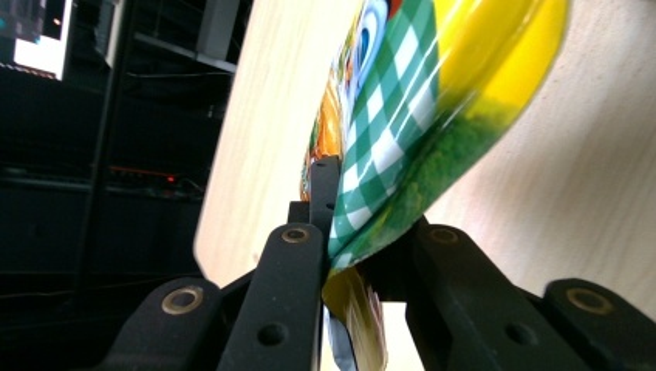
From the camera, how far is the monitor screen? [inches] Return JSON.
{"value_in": 47.3}

